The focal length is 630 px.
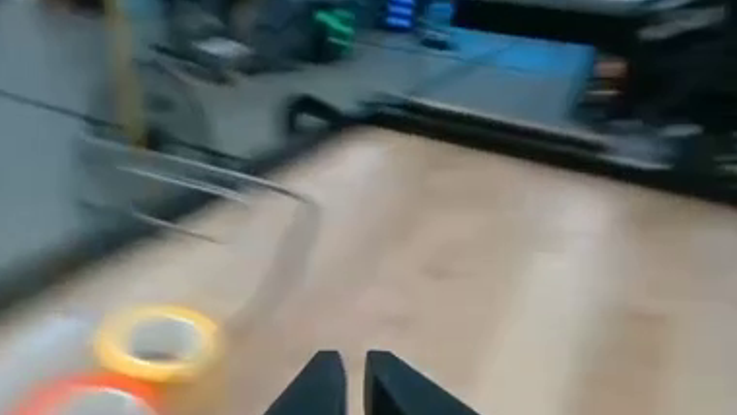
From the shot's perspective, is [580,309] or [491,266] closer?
[580,309]

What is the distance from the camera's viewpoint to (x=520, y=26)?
106.9 centimetres

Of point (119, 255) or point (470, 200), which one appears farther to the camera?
point (470, 200)

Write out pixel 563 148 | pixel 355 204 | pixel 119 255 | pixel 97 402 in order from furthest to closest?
pixel 563 148
pixel 355 204
pixel 119 255
pixel 97 402

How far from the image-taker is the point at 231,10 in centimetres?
434.4

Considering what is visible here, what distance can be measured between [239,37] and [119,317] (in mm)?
4355

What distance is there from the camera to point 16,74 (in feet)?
11.83

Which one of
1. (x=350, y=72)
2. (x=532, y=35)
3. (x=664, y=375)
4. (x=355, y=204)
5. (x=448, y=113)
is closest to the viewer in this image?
(x=664, y=375)

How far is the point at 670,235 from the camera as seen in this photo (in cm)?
58.2

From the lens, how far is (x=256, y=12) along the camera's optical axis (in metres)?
4.38

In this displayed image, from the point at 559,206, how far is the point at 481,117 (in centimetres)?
23.8

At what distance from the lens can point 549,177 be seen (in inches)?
27.05

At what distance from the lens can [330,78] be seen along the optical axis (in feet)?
15.26

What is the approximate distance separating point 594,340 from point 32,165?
9.579ft

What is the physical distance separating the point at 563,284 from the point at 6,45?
4368 millimetres

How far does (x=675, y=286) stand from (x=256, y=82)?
4271 millimetres

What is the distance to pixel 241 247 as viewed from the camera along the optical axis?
0.46 meters

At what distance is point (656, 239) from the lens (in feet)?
1.87

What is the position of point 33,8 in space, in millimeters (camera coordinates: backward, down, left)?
(-4222, -1386, 2324)

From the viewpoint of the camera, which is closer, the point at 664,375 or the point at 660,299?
the point at 664,375

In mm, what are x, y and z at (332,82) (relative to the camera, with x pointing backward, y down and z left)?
(-4668, -902, 278)

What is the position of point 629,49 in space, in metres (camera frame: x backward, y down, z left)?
(-1.014, -0.233, -0.384)

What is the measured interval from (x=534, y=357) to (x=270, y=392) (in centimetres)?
16.1
